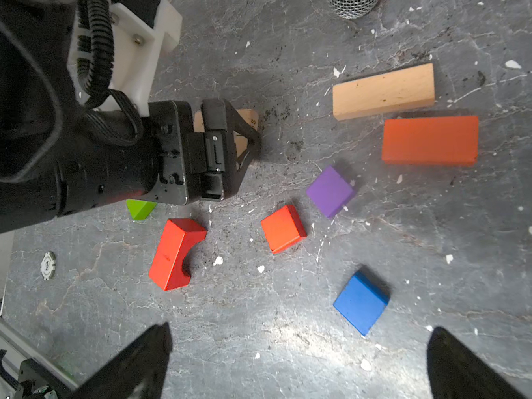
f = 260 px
> my fingertips and the purple cube seen at (330, 191), less than 6.3 centimeters apart?
no
